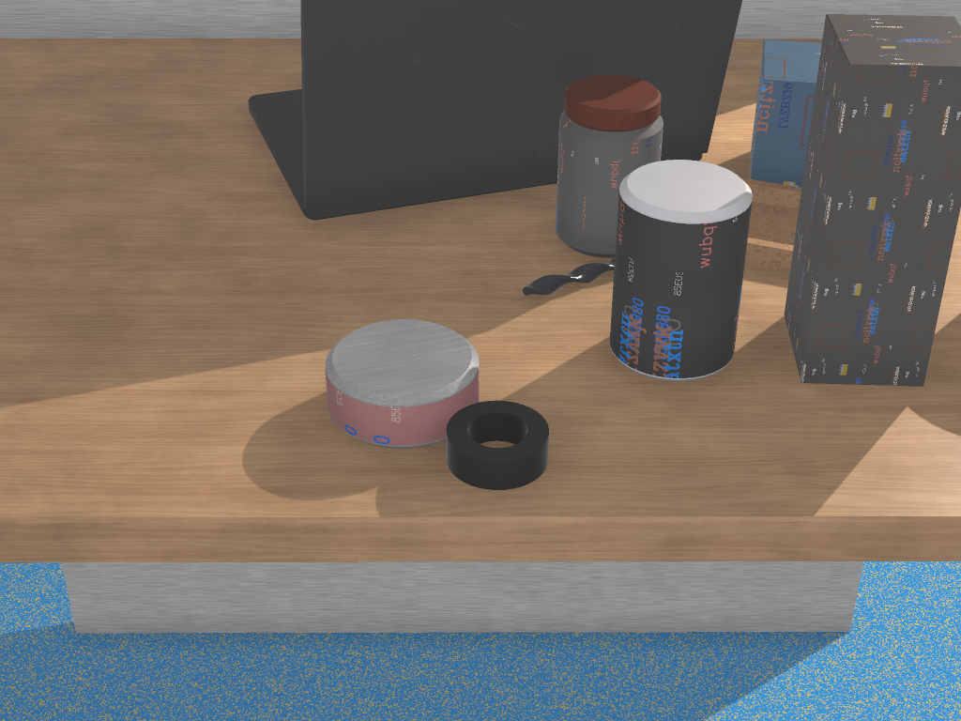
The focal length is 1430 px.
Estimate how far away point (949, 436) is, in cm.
78.9
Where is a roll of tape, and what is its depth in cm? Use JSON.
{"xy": [497, 461], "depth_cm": 73.7}
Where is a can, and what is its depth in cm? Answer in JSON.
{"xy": [678, 268], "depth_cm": 78.8}
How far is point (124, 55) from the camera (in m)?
1.259
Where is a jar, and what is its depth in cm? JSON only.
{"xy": [602, 155], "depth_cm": 91.0}
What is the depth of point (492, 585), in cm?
167.1
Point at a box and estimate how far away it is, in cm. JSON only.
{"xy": [877, 200], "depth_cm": 76.6}
